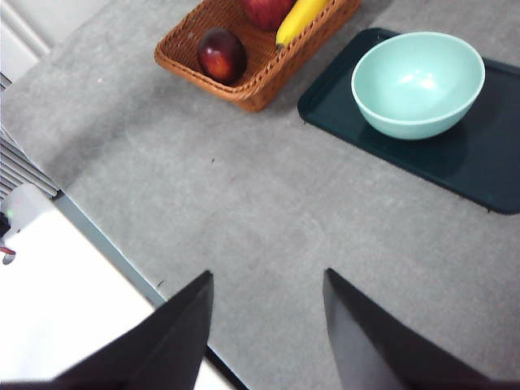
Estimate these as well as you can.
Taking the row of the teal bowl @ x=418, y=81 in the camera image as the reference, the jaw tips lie below it.
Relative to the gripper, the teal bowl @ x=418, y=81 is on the right.
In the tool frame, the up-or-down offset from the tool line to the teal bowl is 41 mm up.
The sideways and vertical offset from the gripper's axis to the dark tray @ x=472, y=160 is 197 mm right and 26 mm down.
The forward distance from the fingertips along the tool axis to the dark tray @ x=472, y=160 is 237 mm.
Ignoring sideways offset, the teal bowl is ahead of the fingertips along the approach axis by 318 mm.
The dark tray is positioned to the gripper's right.
